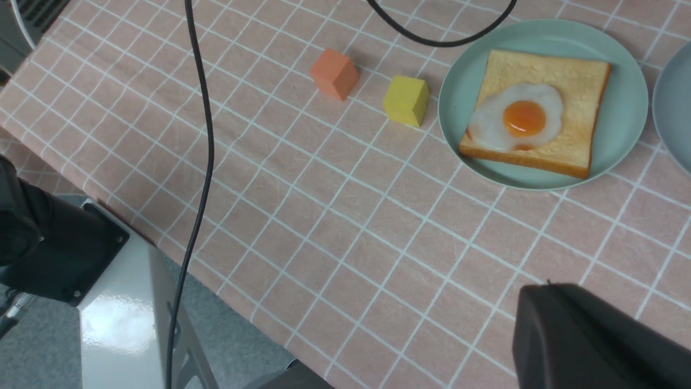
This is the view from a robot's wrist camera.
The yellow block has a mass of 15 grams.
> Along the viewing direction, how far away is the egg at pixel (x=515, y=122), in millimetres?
454 mm
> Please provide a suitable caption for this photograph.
A robotic workspace features a checked tabletop set with a plate of food and two small blocks.
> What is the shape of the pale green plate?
The pale green plate is round.
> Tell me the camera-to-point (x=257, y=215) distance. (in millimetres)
529 mm
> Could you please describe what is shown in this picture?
The picture shows a checked tabletop holding a pale green plate with a fried egg on bread, an orange block, a yellow block and part of another dish, with robotic equipment and dark cables around the scene.
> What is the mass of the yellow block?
15 grams.
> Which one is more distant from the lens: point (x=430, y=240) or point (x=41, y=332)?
point (x=41, y=332)
